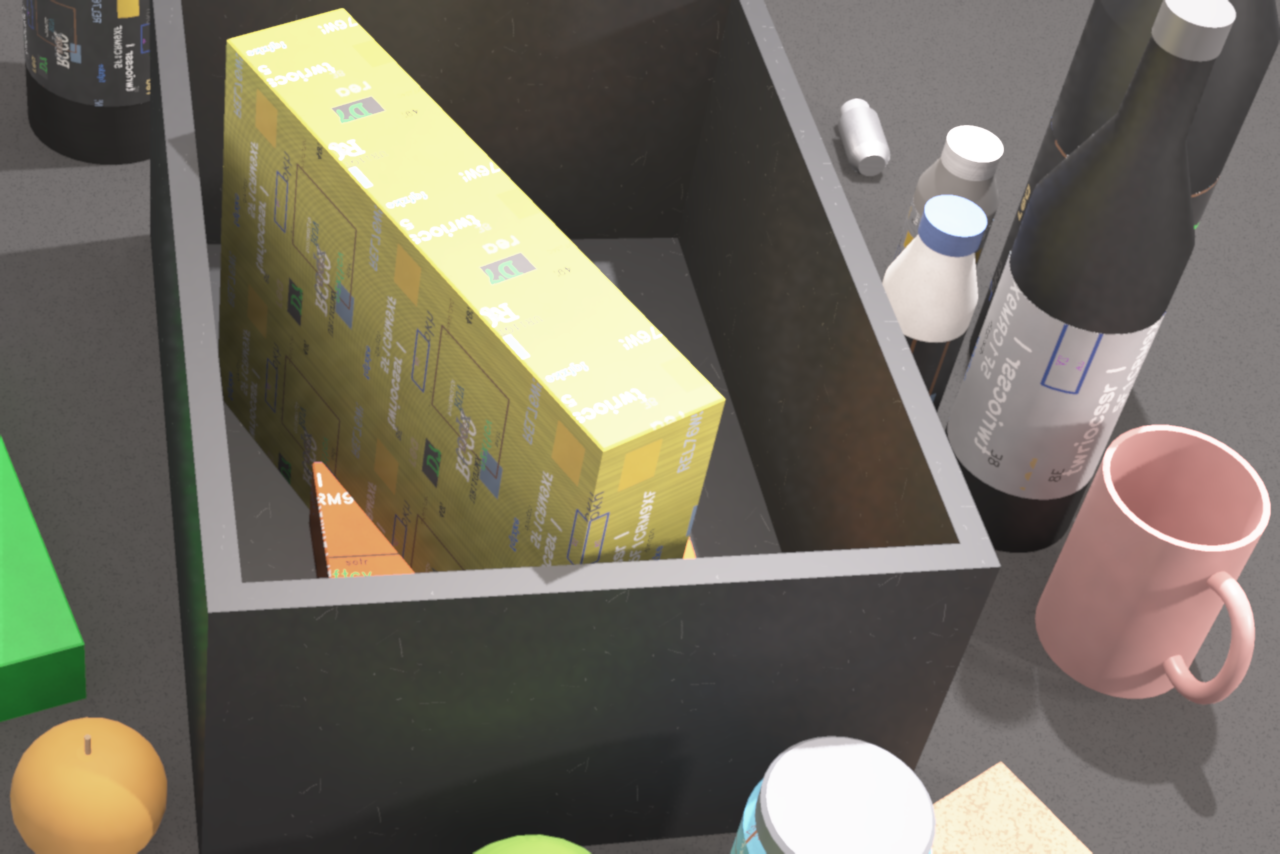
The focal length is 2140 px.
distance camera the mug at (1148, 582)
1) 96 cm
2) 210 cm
1
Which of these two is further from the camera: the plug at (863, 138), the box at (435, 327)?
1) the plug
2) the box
1
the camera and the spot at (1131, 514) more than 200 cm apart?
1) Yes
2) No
2
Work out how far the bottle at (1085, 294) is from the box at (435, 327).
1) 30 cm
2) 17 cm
1
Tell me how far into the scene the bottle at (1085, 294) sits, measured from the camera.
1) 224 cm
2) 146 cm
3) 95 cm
3
